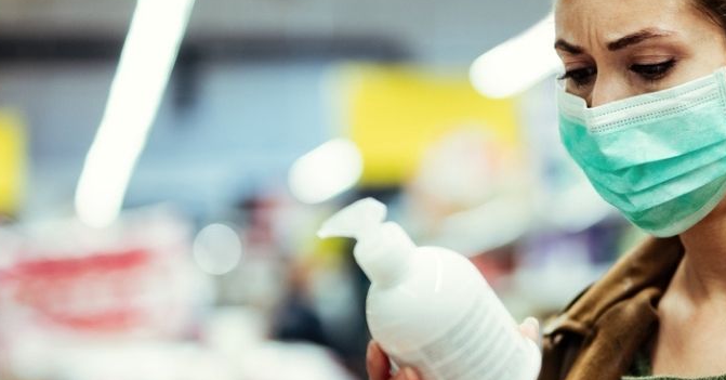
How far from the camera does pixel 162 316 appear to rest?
24.6 feet

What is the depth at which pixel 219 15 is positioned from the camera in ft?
63.7

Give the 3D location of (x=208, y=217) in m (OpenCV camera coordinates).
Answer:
(-2.72, 0.47, 22.75)

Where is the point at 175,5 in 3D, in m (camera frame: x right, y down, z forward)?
(-1.53, -1.51, 10.51)

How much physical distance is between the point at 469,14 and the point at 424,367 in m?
18.5

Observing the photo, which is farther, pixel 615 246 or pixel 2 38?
pixel 2 38

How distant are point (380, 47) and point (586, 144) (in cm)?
1712

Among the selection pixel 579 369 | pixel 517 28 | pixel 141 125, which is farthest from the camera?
pixel 517 28

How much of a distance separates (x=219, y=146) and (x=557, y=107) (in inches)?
792

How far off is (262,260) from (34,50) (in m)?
7.12

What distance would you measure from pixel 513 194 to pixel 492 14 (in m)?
11.2

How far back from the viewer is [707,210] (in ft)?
5.77

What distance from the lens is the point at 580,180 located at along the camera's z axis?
23.1ft

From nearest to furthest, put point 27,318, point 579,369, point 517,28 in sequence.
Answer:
point 579,369, point 27,318, point 517,28

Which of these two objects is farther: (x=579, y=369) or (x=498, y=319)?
(x=579, y=369)

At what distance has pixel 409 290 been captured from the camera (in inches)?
58.5

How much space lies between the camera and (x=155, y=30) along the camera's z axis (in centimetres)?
1146

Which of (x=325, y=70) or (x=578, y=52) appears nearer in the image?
(x=578, y=52)

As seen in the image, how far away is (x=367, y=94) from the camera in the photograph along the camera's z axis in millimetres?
13129

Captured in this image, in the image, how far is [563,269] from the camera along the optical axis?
750 cm

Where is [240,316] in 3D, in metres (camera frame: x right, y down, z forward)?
(-0.56, 0.59, 5.97)

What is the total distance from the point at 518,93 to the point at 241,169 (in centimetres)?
895

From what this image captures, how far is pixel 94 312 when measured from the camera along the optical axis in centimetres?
731
